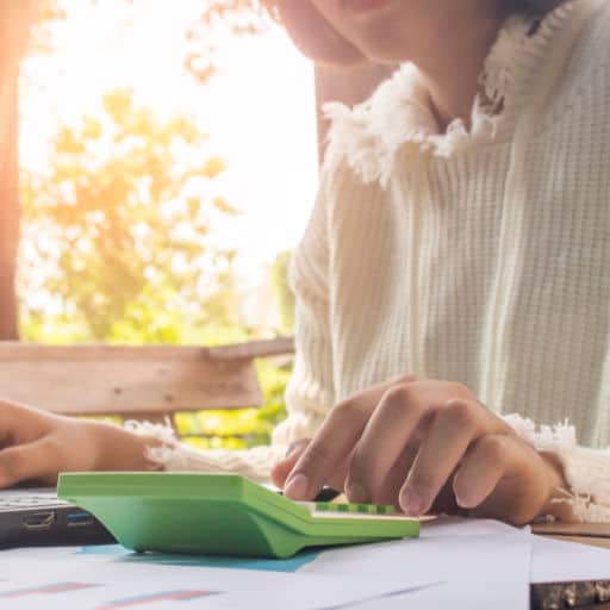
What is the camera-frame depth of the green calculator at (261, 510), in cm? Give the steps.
Opposite edges: (70, 504), (423, 520)
True size across the line of sight ≈ 15.8 cm
Size in the image = √((423 − 70)² + (520 − 504)²) = 353 px
Focal length ≈ 1030 px
Distance = focal length × true size ÷ size in the image = 1030 × 15.8 ÷ 353 = 46.1 cm
